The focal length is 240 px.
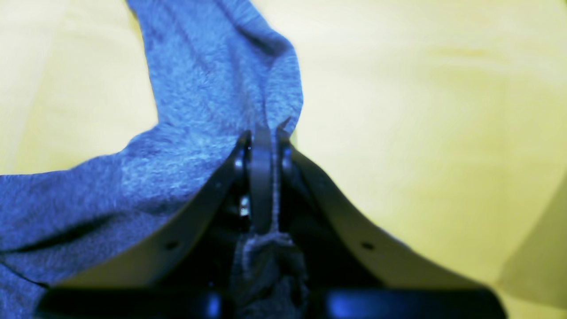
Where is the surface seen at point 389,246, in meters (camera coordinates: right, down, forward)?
(0.027, 0.022, 0.062)

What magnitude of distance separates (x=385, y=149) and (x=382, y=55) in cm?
9.3

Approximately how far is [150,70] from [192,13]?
7.1cm

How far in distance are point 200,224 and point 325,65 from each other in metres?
0.208

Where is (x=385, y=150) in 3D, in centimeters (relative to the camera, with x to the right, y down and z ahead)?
(9.0, -0.8, 21.4)

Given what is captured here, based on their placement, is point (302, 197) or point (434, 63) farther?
point (434, 63)

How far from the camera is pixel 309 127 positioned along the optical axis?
223 millimetres

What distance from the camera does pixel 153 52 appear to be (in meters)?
0.240

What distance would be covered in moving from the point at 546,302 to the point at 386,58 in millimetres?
238

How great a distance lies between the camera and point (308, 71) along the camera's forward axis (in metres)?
0.235

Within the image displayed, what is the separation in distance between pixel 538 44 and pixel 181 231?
0.335m

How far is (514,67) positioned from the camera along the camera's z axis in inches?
8.69

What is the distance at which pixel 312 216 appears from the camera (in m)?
0.082

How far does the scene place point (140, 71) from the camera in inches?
9.62

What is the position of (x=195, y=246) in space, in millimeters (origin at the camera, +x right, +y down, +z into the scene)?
(-23, 22, 62)

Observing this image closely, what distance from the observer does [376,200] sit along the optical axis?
20.6cm

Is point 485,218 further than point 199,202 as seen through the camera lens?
Yes

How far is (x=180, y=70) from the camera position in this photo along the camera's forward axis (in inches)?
9.14

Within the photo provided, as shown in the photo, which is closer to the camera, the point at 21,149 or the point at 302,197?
the point at 302,197

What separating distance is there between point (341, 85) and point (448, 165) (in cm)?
11.7

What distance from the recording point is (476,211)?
0.199m
